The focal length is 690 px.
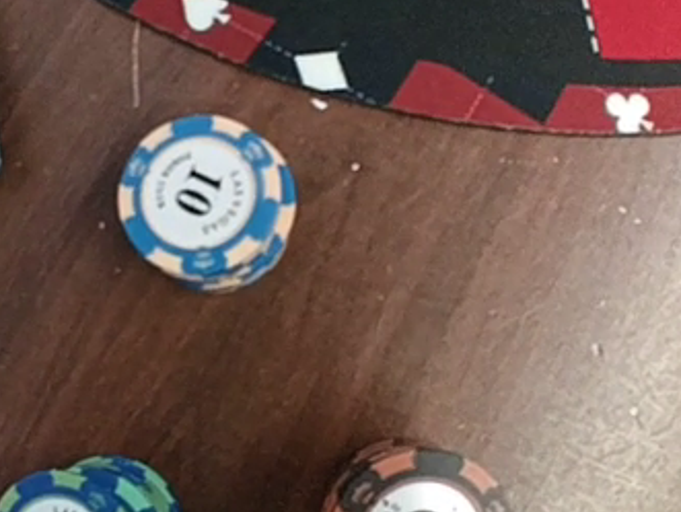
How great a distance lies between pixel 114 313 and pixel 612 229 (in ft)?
0.474

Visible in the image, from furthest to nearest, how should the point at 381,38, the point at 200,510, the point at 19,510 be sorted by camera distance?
the point at 381,38
the point at 200,510
the point at 19,510

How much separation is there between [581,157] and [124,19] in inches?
5.72

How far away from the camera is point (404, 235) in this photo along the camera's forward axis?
7.52 inches

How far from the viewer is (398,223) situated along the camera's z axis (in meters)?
0.192

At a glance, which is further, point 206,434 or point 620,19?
point 620,19

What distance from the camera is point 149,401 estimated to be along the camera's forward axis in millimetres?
181

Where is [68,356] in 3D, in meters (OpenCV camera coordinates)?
(-0.076, 0.028, 0.183)

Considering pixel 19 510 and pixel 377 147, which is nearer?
pixel 19 510

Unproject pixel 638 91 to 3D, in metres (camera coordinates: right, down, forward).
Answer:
(0.093, -0.051, 0.198)

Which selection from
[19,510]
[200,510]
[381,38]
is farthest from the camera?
[381,38]

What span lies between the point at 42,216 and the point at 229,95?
6.6 cm

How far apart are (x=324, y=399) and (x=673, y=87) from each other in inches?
5.68

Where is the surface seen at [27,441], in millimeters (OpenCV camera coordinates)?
(-88, 53, 178)

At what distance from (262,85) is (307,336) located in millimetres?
74

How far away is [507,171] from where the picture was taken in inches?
7.67

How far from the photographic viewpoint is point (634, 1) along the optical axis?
0.668ft

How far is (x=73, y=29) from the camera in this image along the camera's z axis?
200mm

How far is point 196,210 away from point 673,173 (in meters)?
0.142

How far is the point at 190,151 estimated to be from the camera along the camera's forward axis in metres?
0.166

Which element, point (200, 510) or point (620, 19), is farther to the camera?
point (620, 19)

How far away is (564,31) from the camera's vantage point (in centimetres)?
20.1

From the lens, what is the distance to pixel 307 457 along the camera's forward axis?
7.09 inches
